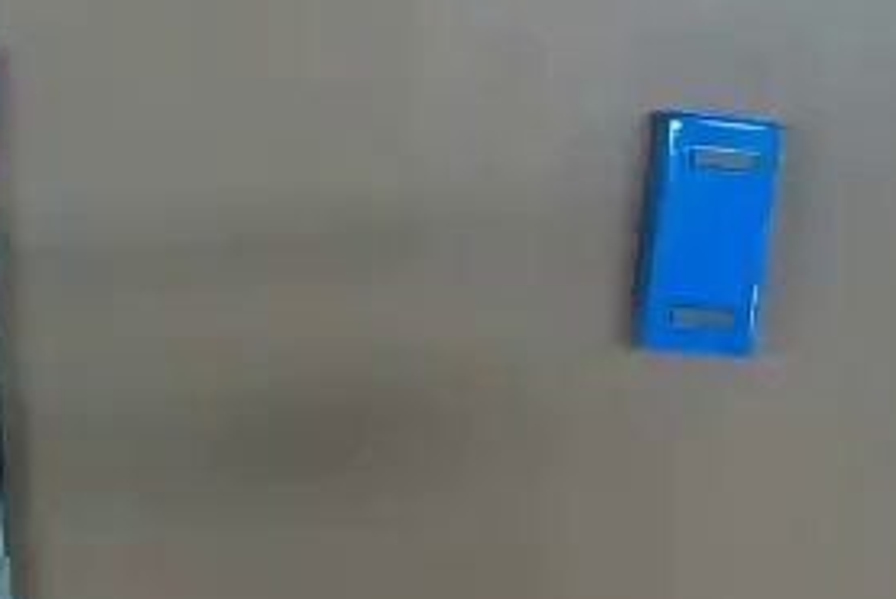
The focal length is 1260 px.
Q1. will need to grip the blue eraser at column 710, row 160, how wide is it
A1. 56 millimetres

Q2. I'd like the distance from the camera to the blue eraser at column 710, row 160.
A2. 556 millimetres

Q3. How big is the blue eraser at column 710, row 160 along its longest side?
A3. 107 millimetres

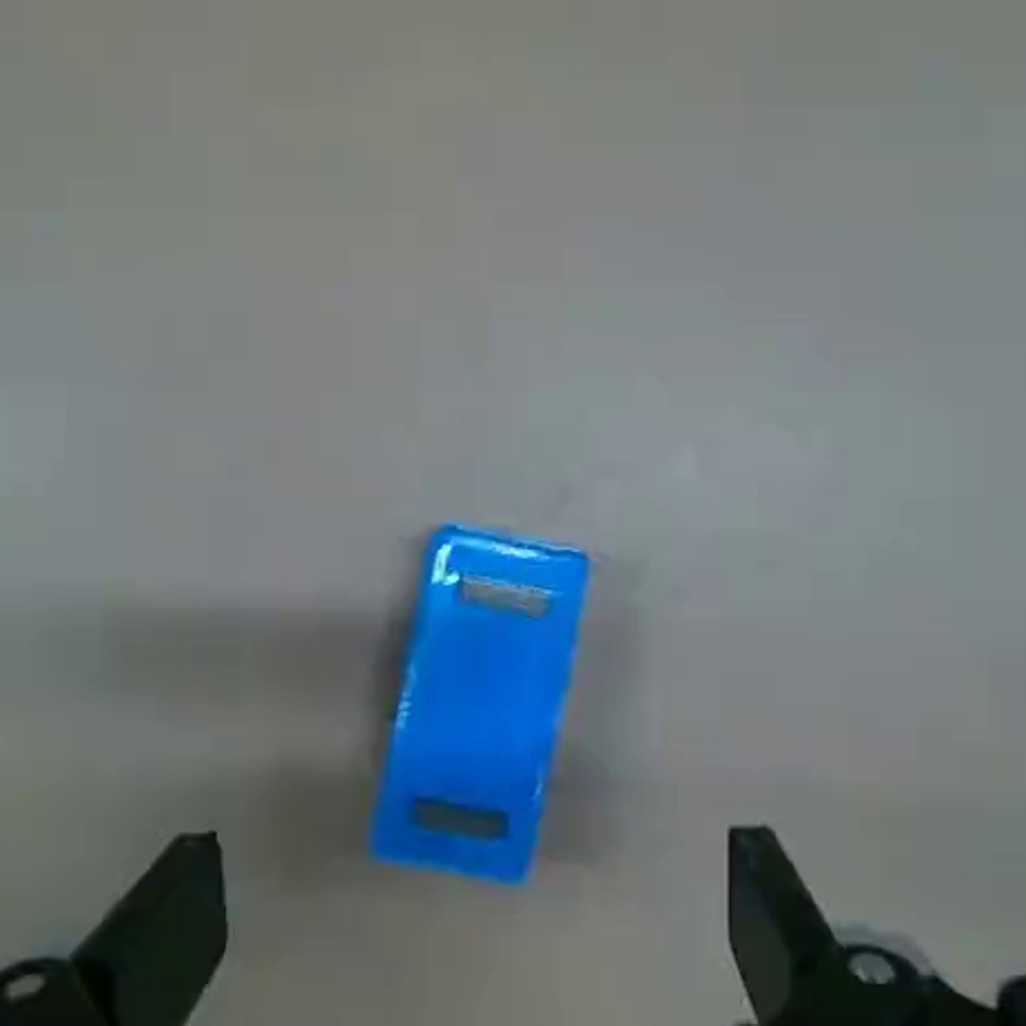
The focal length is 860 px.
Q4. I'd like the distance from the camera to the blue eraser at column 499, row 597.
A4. 270 millimetres

